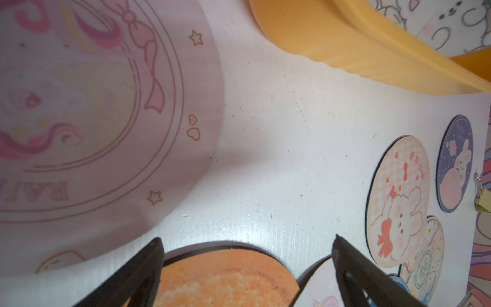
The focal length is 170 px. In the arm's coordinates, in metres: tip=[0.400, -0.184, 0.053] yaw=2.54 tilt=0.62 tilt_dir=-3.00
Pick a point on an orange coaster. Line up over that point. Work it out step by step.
Orange coaster: pixel (225, 279)
Spot straight below the gripper: (222, 221)
Offset right in the picture ≈ 0.001 m
Offset up in the picture ≈ -0.040 m
Picture right, in the arm's axes = (cos(yaw), sin(yaw)) = (cos(2.54), sin(2.54)) = (-0.824, 0.566)
Picture up, in the arm's axes = (-sin(yaw), cos(yaw)) = (-0.566, -0.824)
Move = offset right × picture right + offset up × picture up = 0.001 × (-0.824, 0.566) + (-0.040) × (-0.566, -0.824) = (0.022, 0.034) m
New position = tip + move = (0.400, -0.184) + (0.022, 0.034) = (0.422, -0.150) m
Length of the move = √(0.022² + 0.034²) = 0.040 m
Lined up to begin with (within 0.02 m)? 0.040 ≥ 0.02, so no
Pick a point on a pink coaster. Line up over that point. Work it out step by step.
Pink coaster: pixel (92, 119)
Spot straight below the gripper: (222, 221)
Offset right in the picture ≈ -0.071 m
Offset up in the picture ≈ 0.066 m
Picture right, in the arm's axes = (cos(yaw), sin(yaw)) = (cos(2.54), sin(2.54)) = (-0.824, 0.566)
Picture up, in the arm's axes = (-sin(yaw), cos(yaw)) = (-0.566, -0.824)
Move = offset right × picture right + offset up × picture up = -0.071 × (-0.824, 0.566) + 0.066 × (-0.566, -0.824) = (0.021, -0.095) m
New position = tip + move = (0.400, -0.184) + (0.021, -0.095) = (0.421, -0.279) m
Length of the move = √(0.021² + (-0.095)²) = 0.097 m
Lined up to begin with (within 0.02 m)? 0.097 ≥ 0.02, so no
